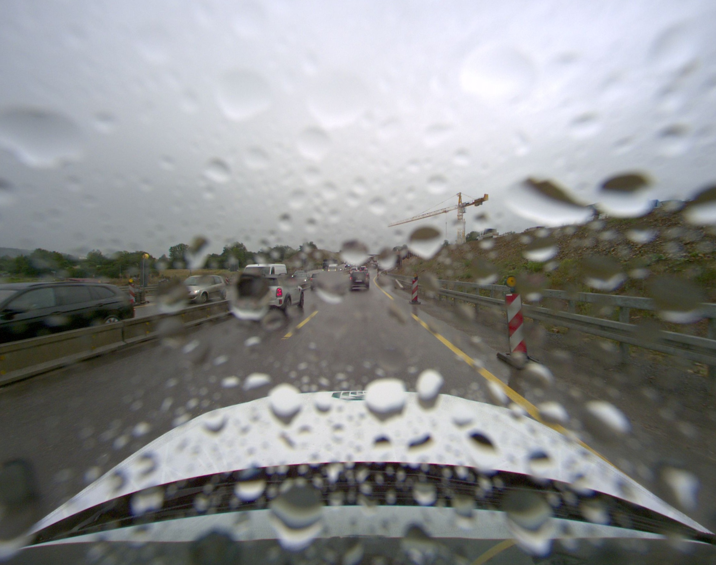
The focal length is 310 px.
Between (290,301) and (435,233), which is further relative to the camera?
(435,233)

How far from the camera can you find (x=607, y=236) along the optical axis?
16.3 metres

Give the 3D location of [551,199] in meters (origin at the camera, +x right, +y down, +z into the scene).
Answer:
(3.24, -1.39, 5.26)

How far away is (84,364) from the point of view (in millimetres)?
5622

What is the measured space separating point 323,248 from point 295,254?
17.0 metres

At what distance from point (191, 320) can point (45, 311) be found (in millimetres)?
4733

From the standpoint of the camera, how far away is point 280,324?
10.7 m

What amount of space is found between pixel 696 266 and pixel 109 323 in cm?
1551

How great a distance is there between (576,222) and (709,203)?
13383 mm

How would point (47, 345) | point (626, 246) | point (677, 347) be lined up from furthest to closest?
point (626, 246) → point (47, 345) → point (677, 347)

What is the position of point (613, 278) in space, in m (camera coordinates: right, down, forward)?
(9.89, -0.17, 12.22)

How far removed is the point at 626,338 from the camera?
16.3 feet

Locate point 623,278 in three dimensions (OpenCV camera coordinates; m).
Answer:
(9.37, -0.17, 11.15)

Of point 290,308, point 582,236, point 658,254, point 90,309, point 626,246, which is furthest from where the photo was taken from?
point 582,236

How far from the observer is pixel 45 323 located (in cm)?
474

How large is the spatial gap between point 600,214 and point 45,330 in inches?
1218

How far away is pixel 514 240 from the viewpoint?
28.7m

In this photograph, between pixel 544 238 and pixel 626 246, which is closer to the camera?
pixel 626 246

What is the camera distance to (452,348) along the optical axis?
6185 millimetres

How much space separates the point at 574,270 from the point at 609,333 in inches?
376

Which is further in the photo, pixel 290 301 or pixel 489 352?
pixel 290 301

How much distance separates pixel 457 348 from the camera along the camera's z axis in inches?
237

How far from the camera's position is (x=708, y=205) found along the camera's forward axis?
12843mm
